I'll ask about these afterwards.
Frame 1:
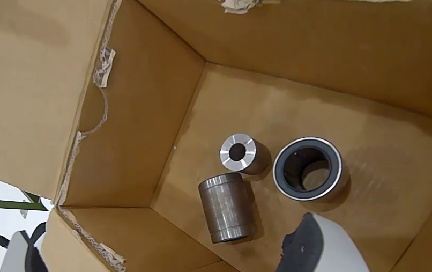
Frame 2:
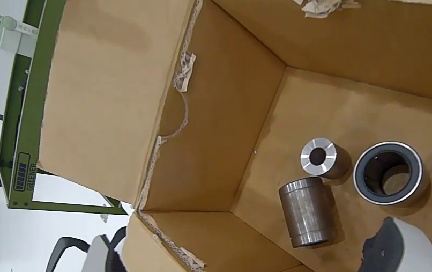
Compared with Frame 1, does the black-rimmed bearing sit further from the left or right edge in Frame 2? left
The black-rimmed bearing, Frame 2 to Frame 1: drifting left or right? left
